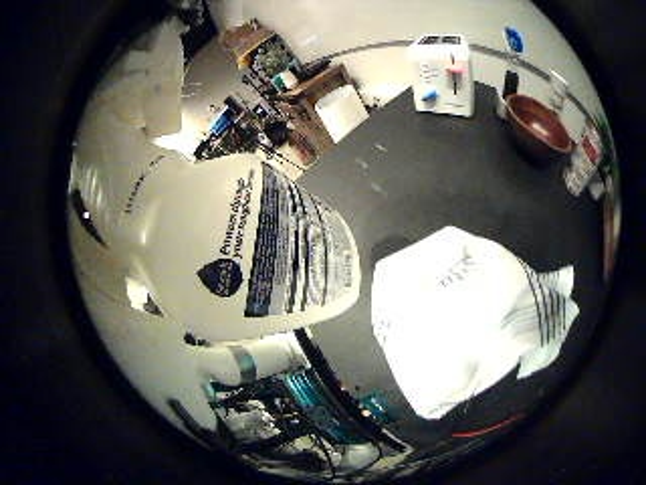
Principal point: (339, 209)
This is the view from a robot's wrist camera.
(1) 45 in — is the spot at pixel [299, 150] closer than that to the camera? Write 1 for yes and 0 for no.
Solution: 0
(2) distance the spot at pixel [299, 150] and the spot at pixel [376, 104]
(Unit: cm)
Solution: About 105.2 cm apart.
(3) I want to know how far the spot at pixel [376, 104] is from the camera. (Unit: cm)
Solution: I'd say 99.0 cm.
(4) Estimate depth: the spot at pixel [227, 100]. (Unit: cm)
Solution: 303.6 cm or so.
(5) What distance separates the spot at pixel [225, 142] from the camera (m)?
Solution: Roughly 3.247 m from the viewpoint.
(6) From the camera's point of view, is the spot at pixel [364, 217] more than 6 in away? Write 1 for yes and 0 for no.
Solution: 1
